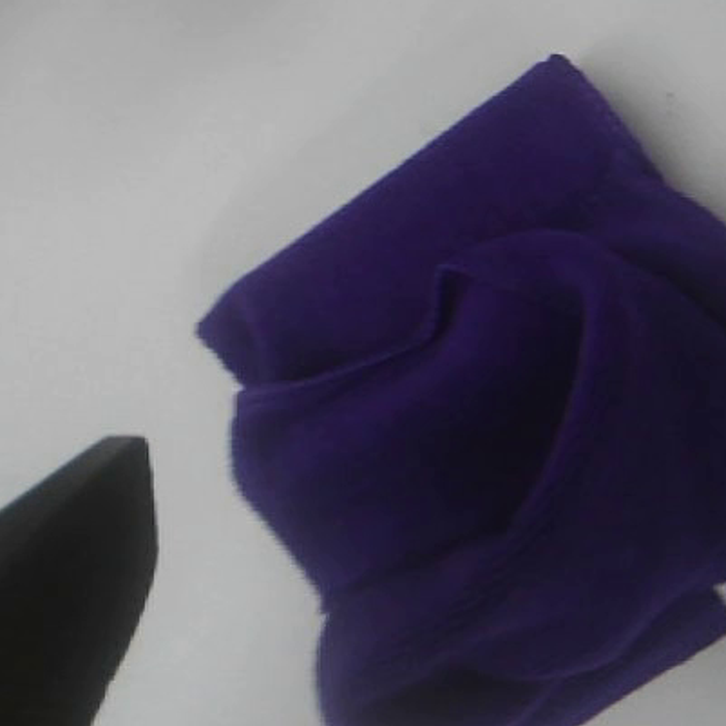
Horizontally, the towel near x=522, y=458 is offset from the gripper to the right.
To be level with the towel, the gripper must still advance 3 inches.
